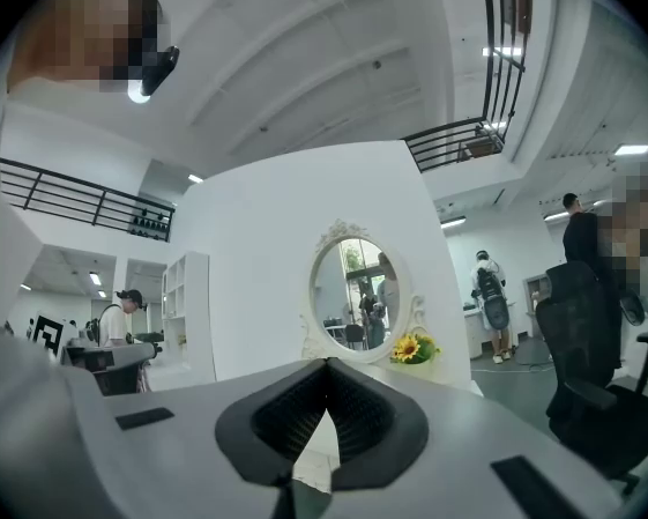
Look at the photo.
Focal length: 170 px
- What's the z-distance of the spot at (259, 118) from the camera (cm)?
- 351.2 cm
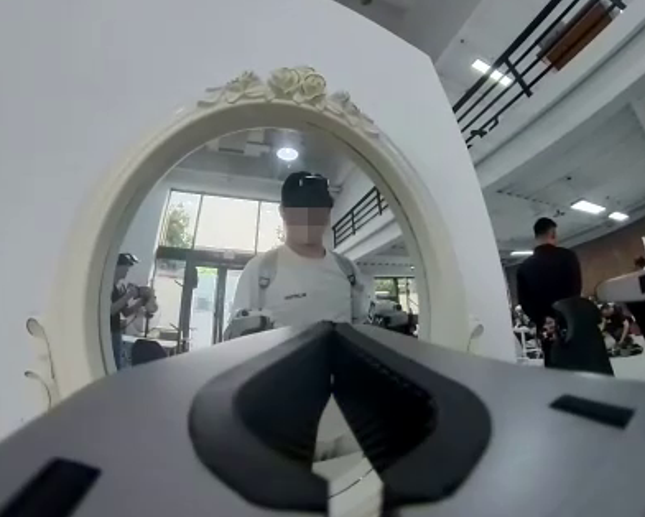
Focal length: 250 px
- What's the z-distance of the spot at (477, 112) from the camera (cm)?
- 251.4 cm
